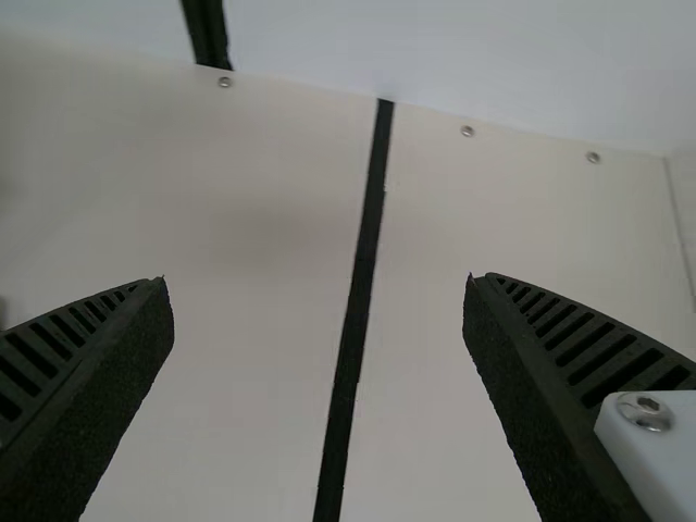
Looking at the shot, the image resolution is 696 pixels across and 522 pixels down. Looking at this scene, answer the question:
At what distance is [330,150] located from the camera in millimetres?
416

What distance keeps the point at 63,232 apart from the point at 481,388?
365mm

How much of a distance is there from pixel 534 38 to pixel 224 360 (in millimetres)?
373

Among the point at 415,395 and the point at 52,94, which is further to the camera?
the point at 52,94

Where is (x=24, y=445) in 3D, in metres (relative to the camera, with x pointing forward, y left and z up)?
(0.062, 0.047, -0.027)

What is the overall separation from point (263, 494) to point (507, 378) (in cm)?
26.3

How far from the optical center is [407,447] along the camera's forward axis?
31.6cm

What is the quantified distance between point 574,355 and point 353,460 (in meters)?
0.26

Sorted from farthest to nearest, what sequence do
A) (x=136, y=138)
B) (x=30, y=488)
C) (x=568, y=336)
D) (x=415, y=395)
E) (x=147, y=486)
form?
(x=136, y=138)
(x=415, y=395)
(x=147, y=486)
(x=568, y=336)
(x=30, y=488)

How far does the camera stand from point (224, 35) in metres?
0.41

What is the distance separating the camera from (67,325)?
0.09 meters

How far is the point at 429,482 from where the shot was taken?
308 millimetres

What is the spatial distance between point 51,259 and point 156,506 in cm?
20.7

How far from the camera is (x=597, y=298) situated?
1.266 feet

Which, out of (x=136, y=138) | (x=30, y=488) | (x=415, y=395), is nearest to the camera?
(x=30, y=488)

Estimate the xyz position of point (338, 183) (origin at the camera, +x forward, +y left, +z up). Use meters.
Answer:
(0.402, 0.009, 0.072)

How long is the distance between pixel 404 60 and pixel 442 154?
0.10 m

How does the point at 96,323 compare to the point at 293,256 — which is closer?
the point at 96,323

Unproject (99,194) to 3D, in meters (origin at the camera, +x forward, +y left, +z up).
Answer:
(0.369, 0.217, 0.058)

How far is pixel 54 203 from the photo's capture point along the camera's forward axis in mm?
360

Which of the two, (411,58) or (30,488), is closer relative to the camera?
(30,488)

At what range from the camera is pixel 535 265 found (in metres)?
0.39

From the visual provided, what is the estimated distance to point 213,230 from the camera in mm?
368
